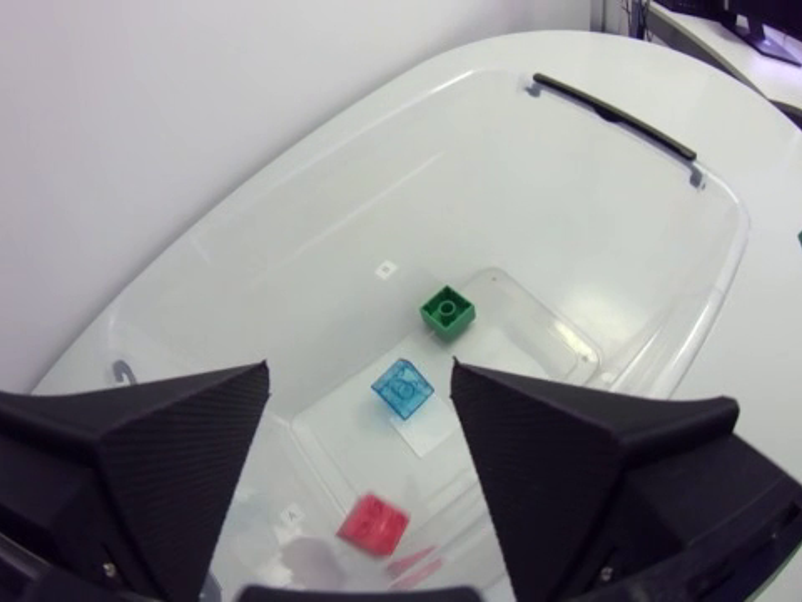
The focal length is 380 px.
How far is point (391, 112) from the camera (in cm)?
19.2
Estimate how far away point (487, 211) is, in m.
0.36
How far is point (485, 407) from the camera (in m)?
0.08
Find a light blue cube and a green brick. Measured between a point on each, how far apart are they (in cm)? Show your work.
Light blue cube: at (401, 387), depth ~ 27.1 cm
Green brick: at (446, 311), depth ~ 29.6 cm
Gap in the image plane ~ 6.6 cm
Depth gap = 29.6 - 27.1 = 2.5 cm
Distance = sqrt(gap in the image plane**2 + depth gap**2) = sqrt(6.6**2 + 2.5**2) = 7.1 cm
